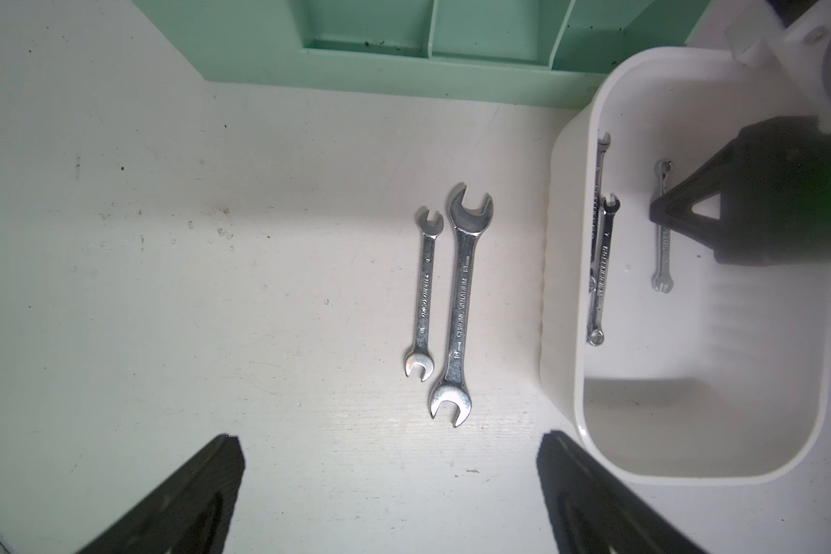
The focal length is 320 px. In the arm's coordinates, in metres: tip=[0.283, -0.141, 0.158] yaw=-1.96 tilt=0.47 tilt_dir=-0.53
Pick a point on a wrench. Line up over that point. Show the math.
Wrench: pixel (418, 358)
Going straight down, the gripper lands at: (380, 337)
Error right in the picture ≈ 0.029 m
Error up in the picture ≈ -0.015 m
Picture right, in the arm's axes = (cos(yaw), sin(yaw)) = (cos(-1.96), sin(-1.96)) = (-0.379, -0.925)
Picture up, in the arm's axes = (-sin(yaw), cos(yaw)) = (0.925, -0.379)
Move = error right · picture right + error up · picture up = 0.029 · (-0.379, -0.925) + (-0.015) · (0.925, -0.379) = (-0.025, -0.021) m
Goal = tip + move = (0.283, -0.141) + (-0.025, -0.021) = (0.258, -0.162) m
Distance to move = √((-0.025)² + (-0.021)²) = 0.033 m
Lined up before the move (within 0.02 m)? 0.033 ≥ 0.02, so no
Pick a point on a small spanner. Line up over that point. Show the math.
Small spanner: pixel (661, 281)
Going straight down, the gripper lands at: (380, 337)
Error right in the picture ≈ 0.226 m
Error up in the picture ≈ 0.040 m
Picture right, in the arm's axes = (cos(yaw), sin(yaw)) = (cos(-1.96), sin(-1.96)) = (-0.379, -0.925)
Picture up, in the arm's axes = (-sin(yaw), cos(yaw)) = (0.925, -0.379)
Move = error right · picture right + error up · picture up = 0.226 · (-0.379, -0.925) + 0.040 · (0.925, -0.379) = (-0.049, -0.224) m
Goal = tip + move = (0.283, -0.141) + (-0.049, -0.224) = (0.234, -0.365) m
Distance to move = √((-0.049)² + (-0.224)²) = 0.229 m
Lined up before the move (within 0.02 m)? 0.229 ≥ 0.02, so no
